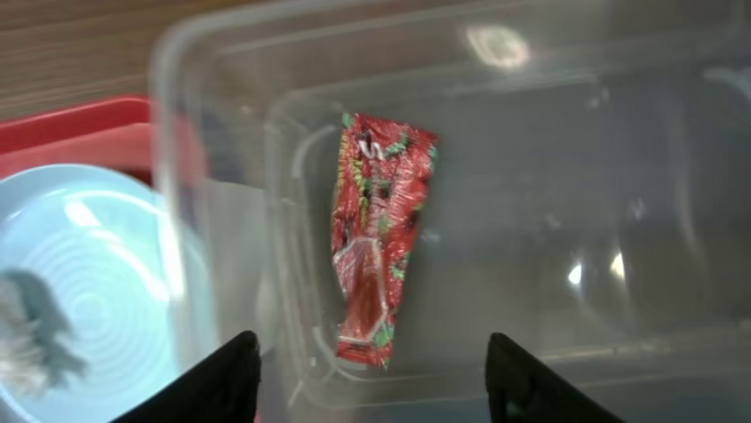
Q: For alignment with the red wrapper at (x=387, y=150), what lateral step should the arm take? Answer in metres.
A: Right by 0.008 meters.
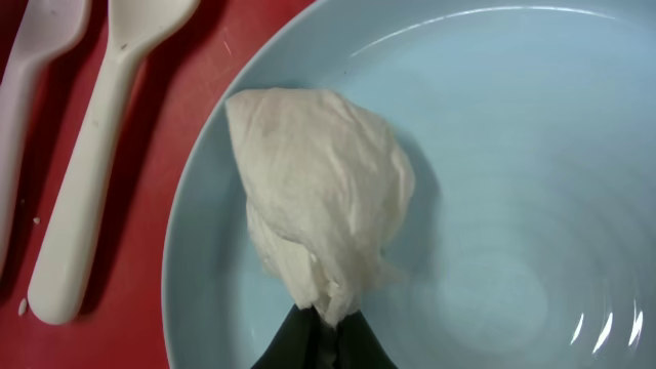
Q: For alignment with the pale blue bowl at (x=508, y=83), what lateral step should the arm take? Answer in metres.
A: Right by 0.049 meters.
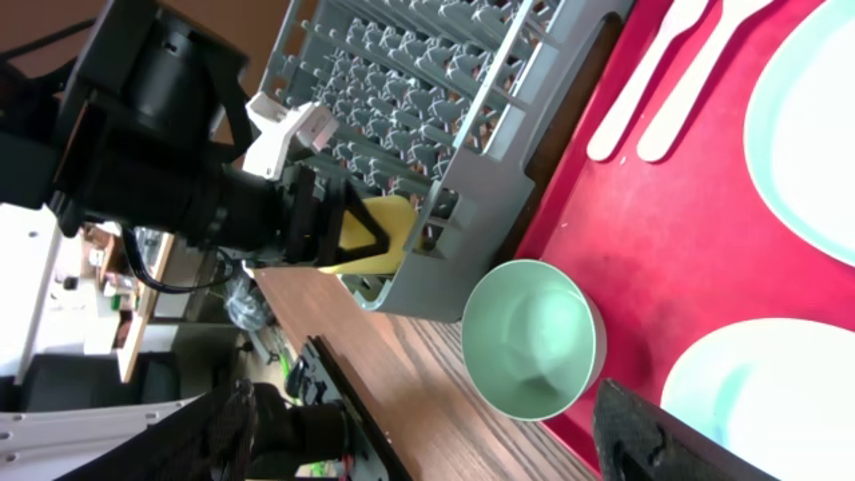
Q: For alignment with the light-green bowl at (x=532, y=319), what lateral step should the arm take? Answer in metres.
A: Right by 0.091 meters.
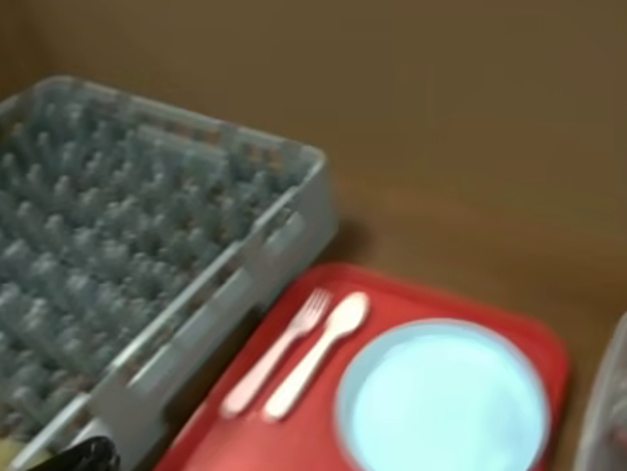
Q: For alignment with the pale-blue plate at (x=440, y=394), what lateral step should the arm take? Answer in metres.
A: Right by 0.046 meters.
